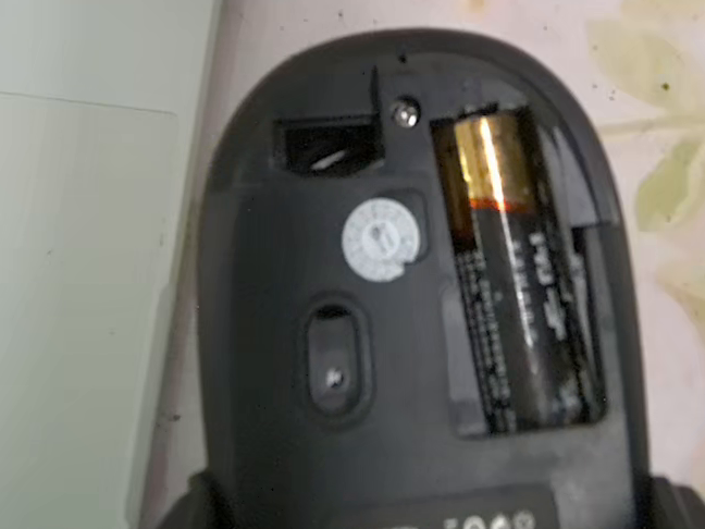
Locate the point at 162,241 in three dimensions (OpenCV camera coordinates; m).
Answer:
(-0.048, -0.008, 0.200)

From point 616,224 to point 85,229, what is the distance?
0.493 ft

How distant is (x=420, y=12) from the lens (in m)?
0.189

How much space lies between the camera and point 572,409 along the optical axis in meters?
0.099

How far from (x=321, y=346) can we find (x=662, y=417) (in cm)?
11.3

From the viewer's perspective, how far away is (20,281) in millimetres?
211

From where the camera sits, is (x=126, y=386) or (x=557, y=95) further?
(x=126, y=386)

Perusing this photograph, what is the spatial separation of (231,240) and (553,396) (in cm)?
4.7

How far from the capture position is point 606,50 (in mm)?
177

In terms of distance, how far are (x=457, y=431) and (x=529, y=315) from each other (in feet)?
0.055

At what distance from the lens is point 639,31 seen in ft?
0.575

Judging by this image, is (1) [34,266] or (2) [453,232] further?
(1) [34,266]

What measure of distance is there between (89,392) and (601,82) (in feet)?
0.496

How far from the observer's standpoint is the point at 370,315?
0.323 feet

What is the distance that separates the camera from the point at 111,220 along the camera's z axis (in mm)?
204

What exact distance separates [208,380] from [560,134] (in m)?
0.057

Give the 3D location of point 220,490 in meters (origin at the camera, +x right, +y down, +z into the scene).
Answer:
(-0.016, 0.025, 0.102)

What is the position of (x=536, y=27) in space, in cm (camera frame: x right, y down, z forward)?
(4.9, -5.8, 18.2)

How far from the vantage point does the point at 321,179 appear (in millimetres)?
100

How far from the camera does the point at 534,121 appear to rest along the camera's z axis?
10.1 centimetres
